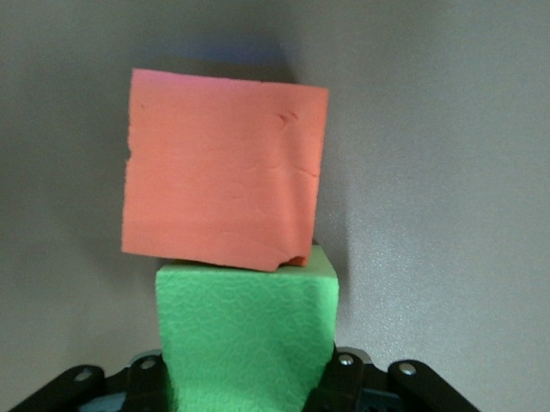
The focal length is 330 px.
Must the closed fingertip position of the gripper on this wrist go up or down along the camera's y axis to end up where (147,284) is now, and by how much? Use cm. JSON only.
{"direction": "up", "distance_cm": 2.0}

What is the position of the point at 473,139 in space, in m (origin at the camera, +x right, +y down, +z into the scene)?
(0.090, -0.031, 0.151)

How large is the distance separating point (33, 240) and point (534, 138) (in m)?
0.249

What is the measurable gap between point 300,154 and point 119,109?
109 millimetres

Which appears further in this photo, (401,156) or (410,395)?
(401,156)

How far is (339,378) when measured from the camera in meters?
0.102

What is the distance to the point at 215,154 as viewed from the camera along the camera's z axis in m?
0.101

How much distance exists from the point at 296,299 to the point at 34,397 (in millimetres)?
81

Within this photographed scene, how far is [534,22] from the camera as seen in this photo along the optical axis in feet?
0.479

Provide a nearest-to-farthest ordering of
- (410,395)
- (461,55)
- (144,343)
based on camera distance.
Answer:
(410,395), (461,55), (144,343)

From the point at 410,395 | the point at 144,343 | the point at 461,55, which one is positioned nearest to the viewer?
the point at 410,395

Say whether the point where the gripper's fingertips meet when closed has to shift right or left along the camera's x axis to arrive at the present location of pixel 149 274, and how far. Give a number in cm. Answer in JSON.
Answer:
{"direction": "left", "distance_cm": 5.4}

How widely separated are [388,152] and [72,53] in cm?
16.0

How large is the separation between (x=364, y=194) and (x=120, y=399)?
0.125 meters

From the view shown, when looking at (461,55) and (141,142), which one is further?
(461,55)

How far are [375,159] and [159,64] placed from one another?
0.112 metres

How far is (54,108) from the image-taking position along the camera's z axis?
0.164m

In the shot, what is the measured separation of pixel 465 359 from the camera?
0.529 ft

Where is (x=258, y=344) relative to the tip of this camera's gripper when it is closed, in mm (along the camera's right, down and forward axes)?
(5, -16, -58)

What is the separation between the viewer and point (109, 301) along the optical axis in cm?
17.1

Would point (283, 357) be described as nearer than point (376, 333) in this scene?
Yes

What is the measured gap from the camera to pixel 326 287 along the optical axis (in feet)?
0.332

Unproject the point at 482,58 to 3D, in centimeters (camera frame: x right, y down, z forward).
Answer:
(9.2, -6.7, 14.8)

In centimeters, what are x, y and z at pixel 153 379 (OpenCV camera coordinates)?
(-3.9, 5.4, 10.4)

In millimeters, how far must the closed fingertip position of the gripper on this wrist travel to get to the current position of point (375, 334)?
59

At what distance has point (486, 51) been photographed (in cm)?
14.8

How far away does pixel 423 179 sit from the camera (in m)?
0.155
